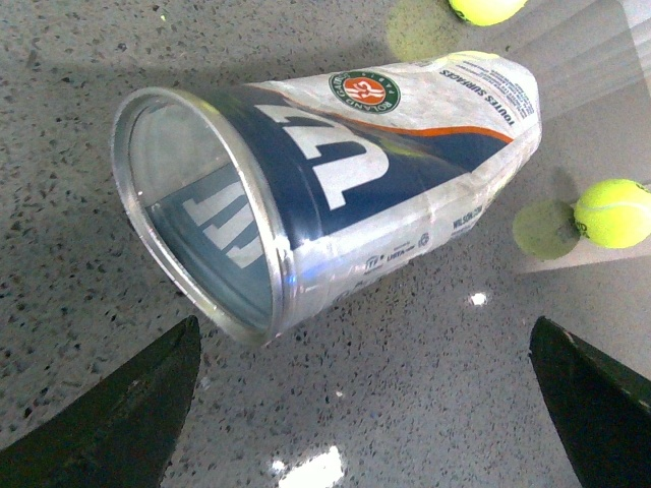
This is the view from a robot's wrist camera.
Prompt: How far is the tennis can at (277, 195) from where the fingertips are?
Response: Around 41 mm.

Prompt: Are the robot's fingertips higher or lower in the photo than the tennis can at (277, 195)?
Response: Lower.

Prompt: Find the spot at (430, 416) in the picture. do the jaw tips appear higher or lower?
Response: Higher.

